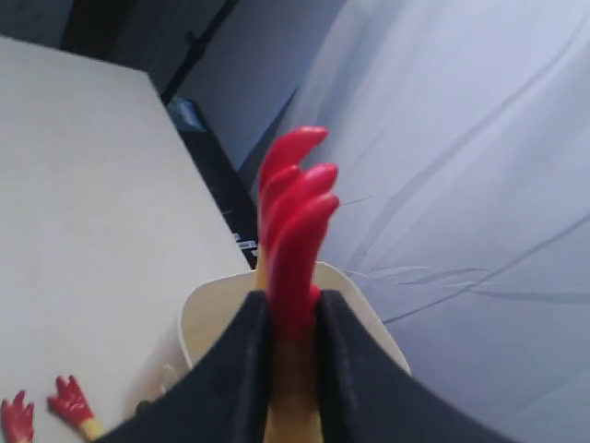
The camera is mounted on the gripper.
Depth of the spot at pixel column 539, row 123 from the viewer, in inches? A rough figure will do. Maybe 21 inches.
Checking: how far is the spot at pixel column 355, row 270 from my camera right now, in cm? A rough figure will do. The camera is 73 centimetres from the spot at pixel column 355, row 270.
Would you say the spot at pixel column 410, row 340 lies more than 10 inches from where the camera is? Yes.
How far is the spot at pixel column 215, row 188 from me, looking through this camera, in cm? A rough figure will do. I'd say 109 centimetres.
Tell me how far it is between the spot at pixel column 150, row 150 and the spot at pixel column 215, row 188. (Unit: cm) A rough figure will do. It's about 37 centimetres.
